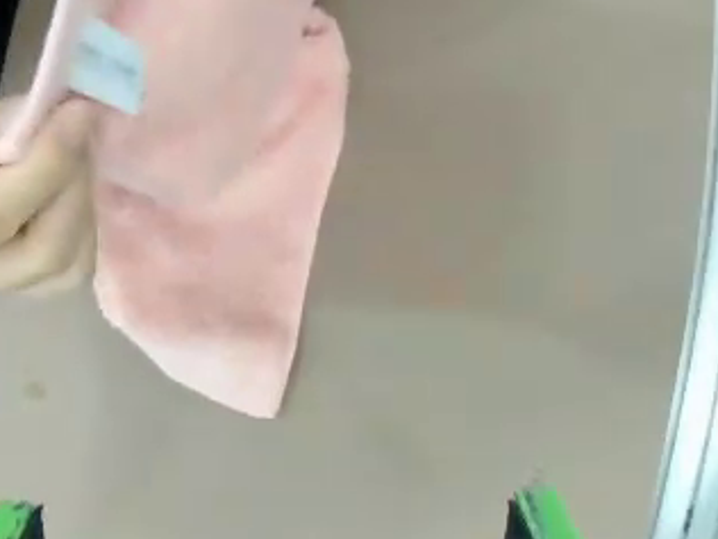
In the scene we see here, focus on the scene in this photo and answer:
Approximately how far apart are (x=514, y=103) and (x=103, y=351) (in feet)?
1.230

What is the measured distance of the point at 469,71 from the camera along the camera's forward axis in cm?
59.6

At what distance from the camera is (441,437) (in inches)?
22.73

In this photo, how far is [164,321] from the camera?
2.020 feet

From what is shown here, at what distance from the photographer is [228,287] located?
0.624 m

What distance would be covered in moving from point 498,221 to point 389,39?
16.2 centimetres

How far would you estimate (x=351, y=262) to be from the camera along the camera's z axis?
60.4 cm

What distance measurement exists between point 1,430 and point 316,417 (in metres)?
0.288

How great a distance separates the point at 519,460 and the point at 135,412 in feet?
0.983

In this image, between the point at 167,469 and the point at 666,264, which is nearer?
the point at 666,264

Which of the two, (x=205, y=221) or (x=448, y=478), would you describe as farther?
(x=205, y=221)

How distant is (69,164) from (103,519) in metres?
0.460

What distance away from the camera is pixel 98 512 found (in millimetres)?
633

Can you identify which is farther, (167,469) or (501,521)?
(167,469)

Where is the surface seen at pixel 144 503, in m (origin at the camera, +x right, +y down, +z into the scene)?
(-0.169, 0.187, 0.624)

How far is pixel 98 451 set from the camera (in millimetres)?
637

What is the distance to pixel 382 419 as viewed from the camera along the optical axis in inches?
23.14

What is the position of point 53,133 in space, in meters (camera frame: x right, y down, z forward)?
(-0.096, -0.044, 0.247)

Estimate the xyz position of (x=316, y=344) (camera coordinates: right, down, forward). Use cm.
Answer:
(-3.0, 5.5, 60.4)

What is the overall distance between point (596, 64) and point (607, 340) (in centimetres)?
19.7

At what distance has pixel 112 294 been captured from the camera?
1.918 feet
